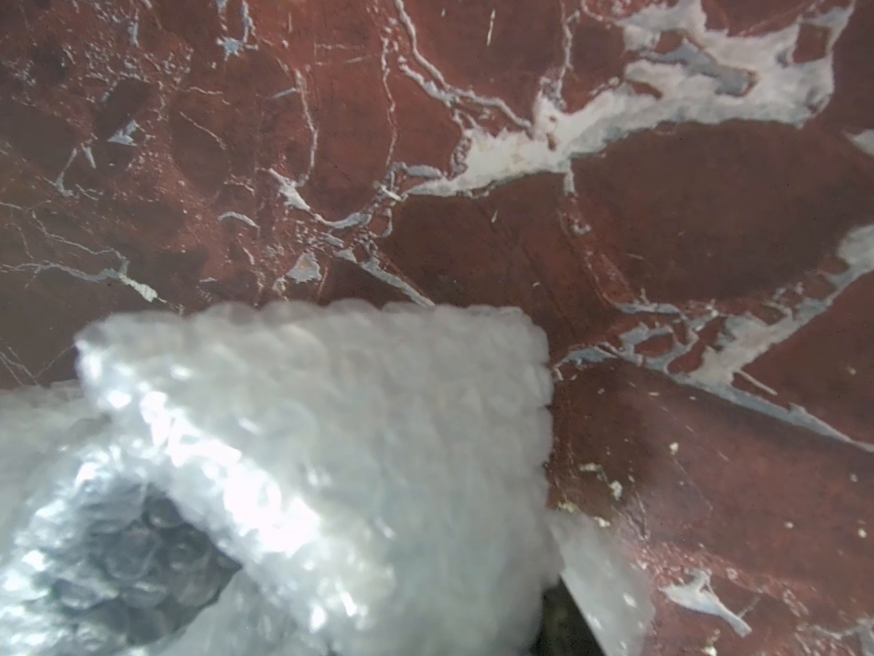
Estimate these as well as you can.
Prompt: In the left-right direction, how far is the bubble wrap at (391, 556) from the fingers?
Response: Left by 1.0 cm.

